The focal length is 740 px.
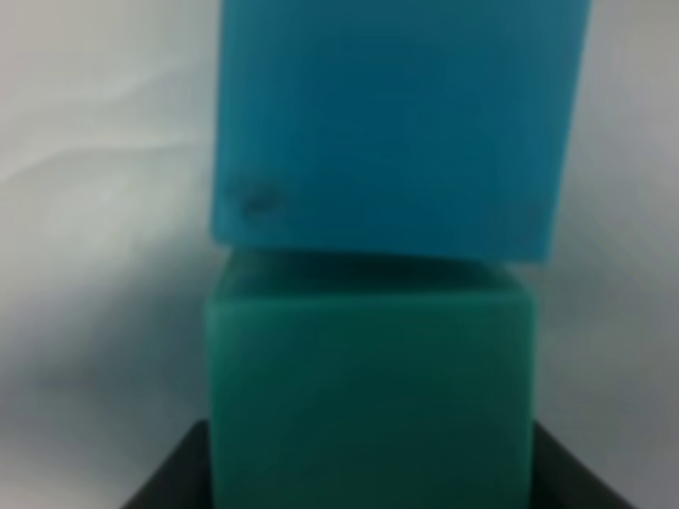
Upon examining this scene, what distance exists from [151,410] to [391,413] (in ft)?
0.15

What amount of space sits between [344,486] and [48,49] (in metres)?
0.08

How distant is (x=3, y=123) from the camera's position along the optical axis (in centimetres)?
11.3

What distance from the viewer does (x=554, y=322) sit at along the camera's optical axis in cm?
12.4

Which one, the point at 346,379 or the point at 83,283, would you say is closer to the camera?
the point at 346,379

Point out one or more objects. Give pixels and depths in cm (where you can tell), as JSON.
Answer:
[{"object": "teal block", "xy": [368, 386], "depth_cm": 9.7}, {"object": "sky blue block", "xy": [393, 107]}]

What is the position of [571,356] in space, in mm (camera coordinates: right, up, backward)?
(39, -17, -126)

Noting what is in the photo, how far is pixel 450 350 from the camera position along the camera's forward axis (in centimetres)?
9.8

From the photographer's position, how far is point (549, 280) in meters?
0.12

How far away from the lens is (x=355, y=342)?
0.10 meters

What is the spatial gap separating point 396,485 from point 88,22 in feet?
0.26

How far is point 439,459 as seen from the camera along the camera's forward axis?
0.10m

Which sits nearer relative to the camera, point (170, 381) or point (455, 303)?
point (455, 303)

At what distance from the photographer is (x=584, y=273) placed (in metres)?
0.12

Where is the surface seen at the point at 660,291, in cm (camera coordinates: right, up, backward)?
(5.3, -0.6, -12.4)

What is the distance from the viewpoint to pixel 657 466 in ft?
0.32

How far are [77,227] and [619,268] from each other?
0.09 m
